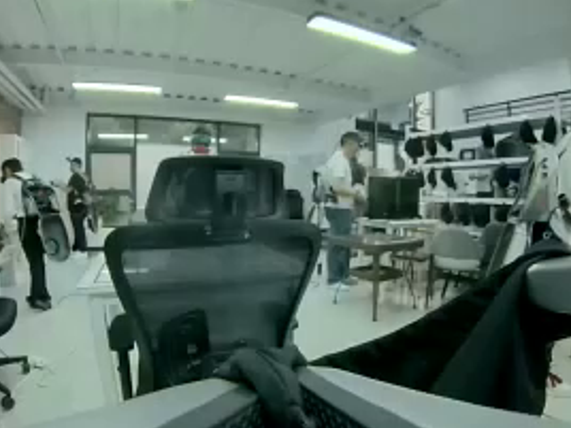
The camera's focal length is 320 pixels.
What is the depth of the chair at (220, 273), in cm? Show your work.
Actual span ≈ 50.6 cm
Opposite edges: (110, 279), (313, 269)
Span in the image = √((313 − 110)² + (279 − 269)²) = 203 px
Distance from the camera = focal length × actual span ÷ span in the image = 320 × 50.6 ÷ 203 = 79.8 cm
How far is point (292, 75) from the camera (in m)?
4.91
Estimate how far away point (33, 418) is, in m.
1.18
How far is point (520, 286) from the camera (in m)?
0.15
